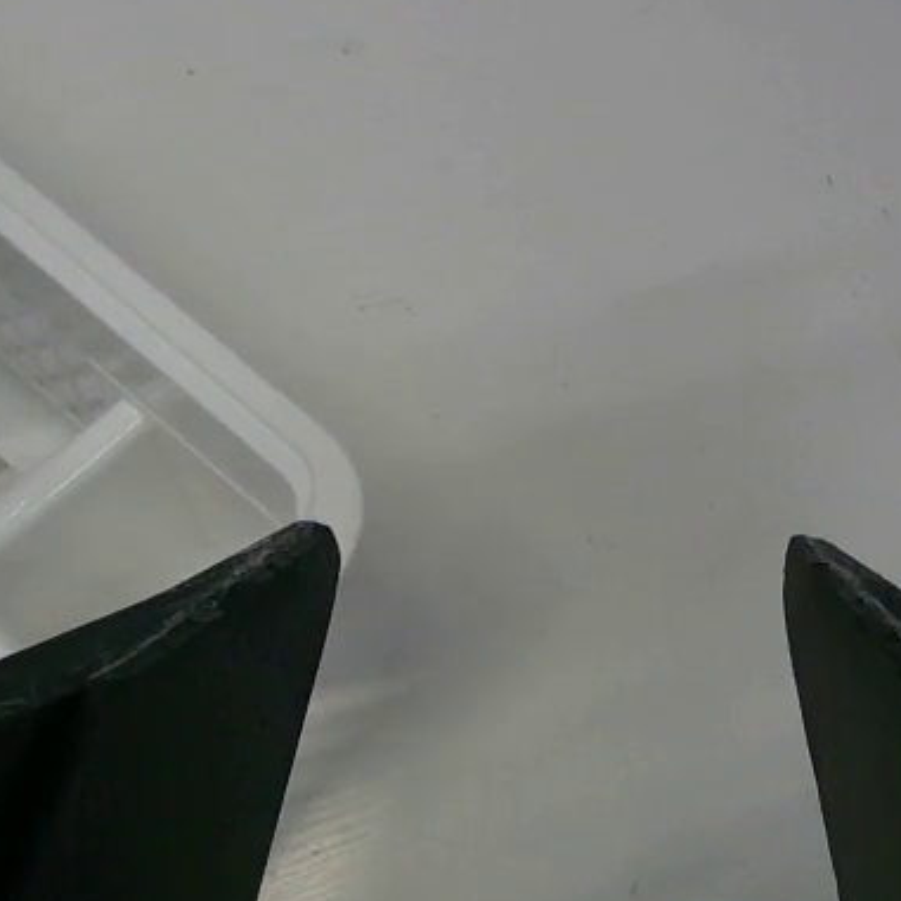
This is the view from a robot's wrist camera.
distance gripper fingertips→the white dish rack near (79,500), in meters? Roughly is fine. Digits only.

0.19

